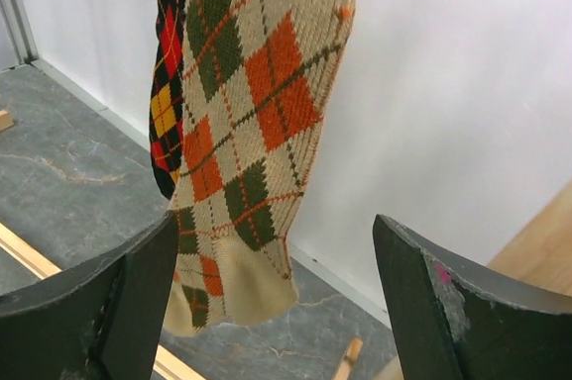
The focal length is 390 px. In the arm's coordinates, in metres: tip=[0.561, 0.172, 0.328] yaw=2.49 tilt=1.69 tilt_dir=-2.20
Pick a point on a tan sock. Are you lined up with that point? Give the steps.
Tan sock: pixel (249, 126)
Where the gripper would land if lowered straight down: below the picture
Offset right in the picture ≈ -0.016 m
Offset up in the picture ≈ 0.024 m
Picture right, in the arm's axes = (cos(yaw), sin(yaw)) = (cos(2.49), sin(2.49)) = (-0.795, 0.606)
Picture up, in the arm's axes = (-sin(yaw), cos(yaw)) = (-0.606, -0.795)
Move = offset right × picture right + offset up × picture up = -0.016 × (-0.795, 0.606) + 0.024 × (-0.606, -0.795) = (-0.002, -0.029) m
Goal = tip + move = (0.561, 0.172) + (-0.002, -0.029) = (0.559, 0.143) m
Distance to move = √((-0.002)² + (-0.029)²) = 0.029 m
Lined up (within 0.02 m)? 0.029 ≥ 0.02, so no
